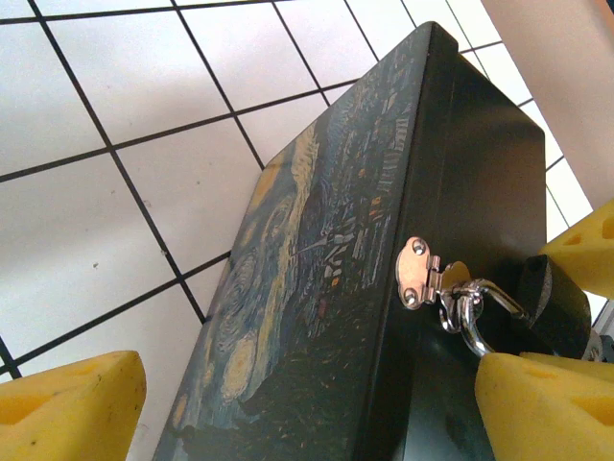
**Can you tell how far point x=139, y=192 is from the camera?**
258 millimeters

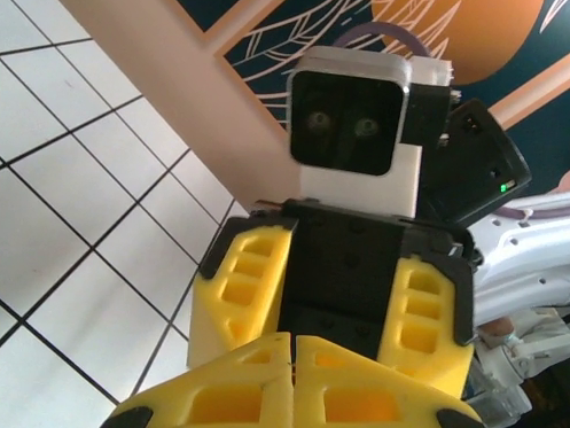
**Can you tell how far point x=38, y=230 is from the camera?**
367 millimeters

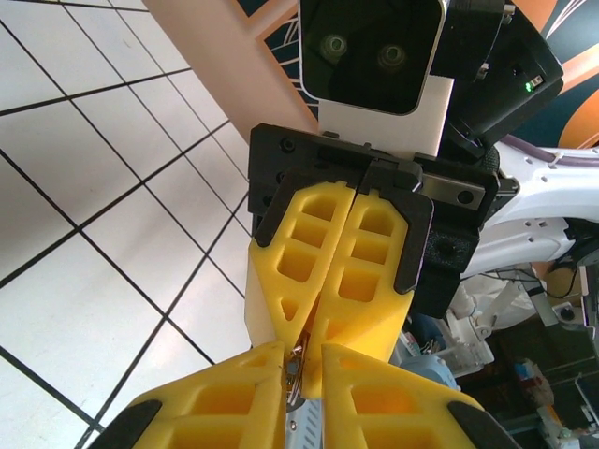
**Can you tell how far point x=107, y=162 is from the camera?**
346 millimeters

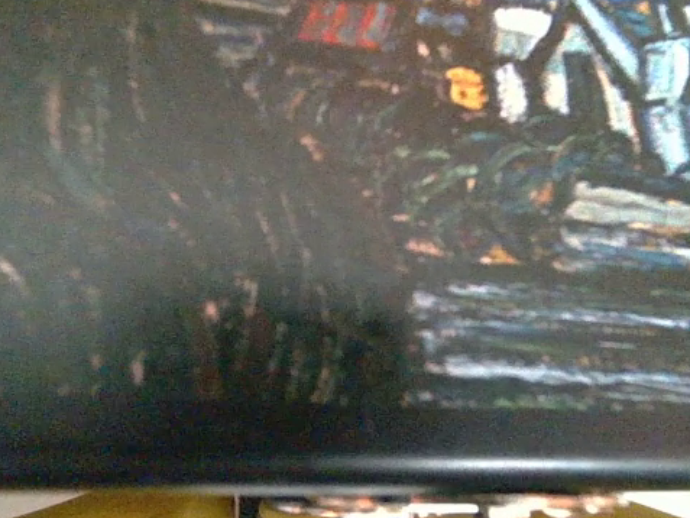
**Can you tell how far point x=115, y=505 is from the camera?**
72 millimeters

